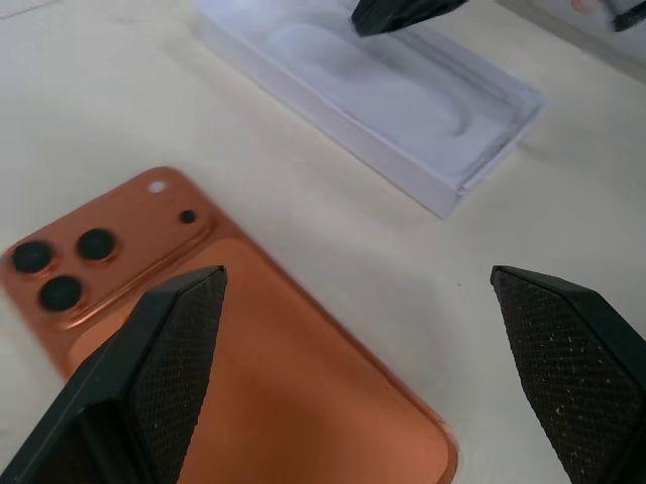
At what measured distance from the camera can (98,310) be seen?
0.142m

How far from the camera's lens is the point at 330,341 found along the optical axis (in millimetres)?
142

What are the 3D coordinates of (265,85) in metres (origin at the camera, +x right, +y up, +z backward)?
(-0.032, 0.088, -0.220)

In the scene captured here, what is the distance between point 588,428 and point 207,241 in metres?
0.133

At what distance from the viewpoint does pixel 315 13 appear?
0.857 feet

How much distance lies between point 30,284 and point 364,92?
7.26 inches

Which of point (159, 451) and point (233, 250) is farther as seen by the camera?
point (233, 250)

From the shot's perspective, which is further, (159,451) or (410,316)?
(410,316)

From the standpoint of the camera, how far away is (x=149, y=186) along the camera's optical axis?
0.167 metres

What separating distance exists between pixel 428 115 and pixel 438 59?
0.041 meters

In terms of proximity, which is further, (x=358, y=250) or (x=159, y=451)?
(x=358, y=250)

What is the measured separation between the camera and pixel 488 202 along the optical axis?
19.5 centimetres

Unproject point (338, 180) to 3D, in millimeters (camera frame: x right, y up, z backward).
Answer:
(8, 31, -195)

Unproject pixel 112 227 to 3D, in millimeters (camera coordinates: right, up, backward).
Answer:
(-83, 6, -157)

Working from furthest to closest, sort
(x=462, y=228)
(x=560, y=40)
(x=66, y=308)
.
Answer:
(x=560, y=40) → (x=462, y=228) → (x=66, y=308)

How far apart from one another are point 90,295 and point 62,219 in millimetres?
36

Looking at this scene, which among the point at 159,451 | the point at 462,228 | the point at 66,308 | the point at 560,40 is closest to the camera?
the point at 159,451

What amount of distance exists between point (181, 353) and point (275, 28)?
0.776 ft

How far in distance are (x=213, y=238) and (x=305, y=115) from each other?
9.1 centimetres

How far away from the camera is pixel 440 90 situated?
23.1cm

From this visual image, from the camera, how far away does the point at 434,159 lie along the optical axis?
0.660 feet

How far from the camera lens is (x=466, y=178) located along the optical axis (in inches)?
7.26

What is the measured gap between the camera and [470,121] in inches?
8.52
